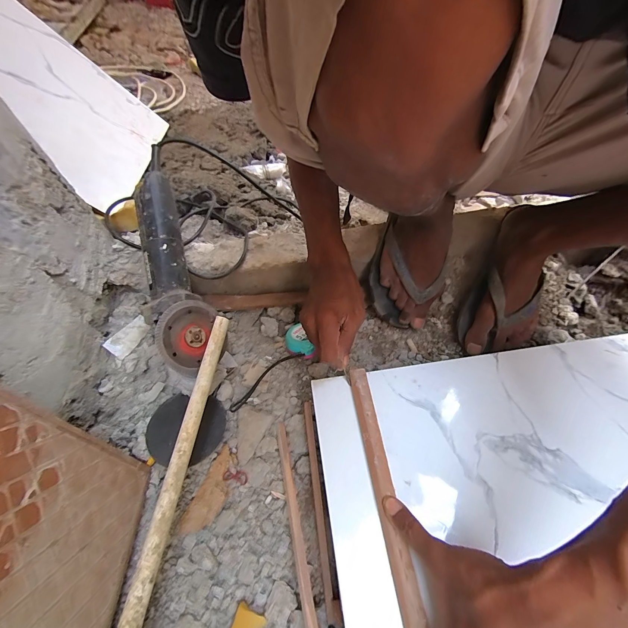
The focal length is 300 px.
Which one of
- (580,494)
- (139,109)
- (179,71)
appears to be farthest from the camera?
(179,71)

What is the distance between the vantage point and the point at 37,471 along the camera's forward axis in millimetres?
262

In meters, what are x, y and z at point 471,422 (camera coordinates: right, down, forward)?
(0.185, 0.128, 0.352)

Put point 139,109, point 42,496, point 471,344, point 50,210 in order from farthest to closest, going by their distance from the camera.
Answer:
point 139,109 > point 471,344 > point 50,210 > point 42,496

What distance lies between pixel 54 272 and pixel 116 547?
32.1 centimetres

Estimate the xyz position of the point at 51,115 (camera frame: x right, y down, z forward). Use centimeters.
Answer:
(-50.0, -37.8, 56.8)

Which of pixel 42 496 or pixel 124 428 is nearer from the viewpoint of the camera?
pixel 42 496

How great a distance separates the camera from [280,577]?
35.8 cm

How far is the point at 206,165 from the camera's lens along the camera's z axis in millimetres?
729

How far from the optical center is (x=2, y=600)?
8.57 inches

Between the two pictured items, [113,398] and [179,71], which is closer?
[113,398]

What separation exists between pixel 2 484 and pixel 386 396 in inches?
14.34

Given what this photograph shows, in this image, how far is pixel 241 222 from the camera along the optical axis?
58.4 centimetres

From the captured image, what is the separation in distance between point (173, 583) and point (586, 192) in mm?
667

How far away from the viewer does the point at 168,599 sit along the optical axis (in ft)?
1.07

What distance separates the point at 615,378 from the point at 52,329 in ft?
2.24

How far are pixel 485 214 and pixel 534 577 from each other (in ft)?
1.70

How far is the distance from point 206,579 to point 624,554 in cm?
38.6

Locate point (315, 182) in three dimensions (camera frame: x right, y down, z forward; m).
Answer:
(0.002, -0.166, 0.376)

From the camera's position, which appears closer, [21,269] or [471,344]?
[21,269]

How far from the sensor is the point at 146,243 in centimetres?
42.5

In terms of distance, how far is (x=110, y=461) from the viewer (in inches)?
13.16

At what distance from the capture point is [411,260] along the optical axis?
0.46m
